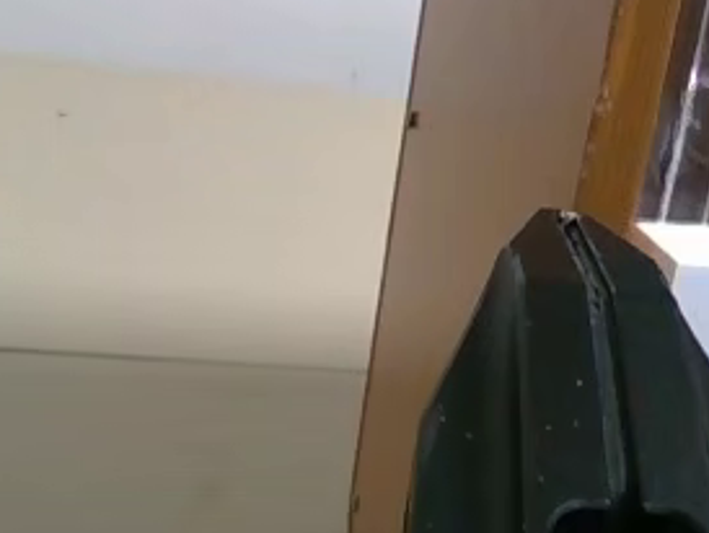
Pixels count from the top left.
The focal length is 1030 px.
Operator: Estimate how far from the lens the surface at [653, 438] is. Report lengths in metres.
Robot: Approximately 0.072 meters.
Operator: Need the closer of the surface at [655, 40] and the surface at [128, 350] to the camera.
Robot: The surface at [655, 40].
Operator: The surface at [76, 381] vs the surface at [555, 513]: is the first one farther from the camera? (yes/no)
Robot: Yes.
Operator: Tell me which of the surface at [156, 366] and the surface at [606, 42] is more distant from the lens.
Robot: The surface at [156, 366].
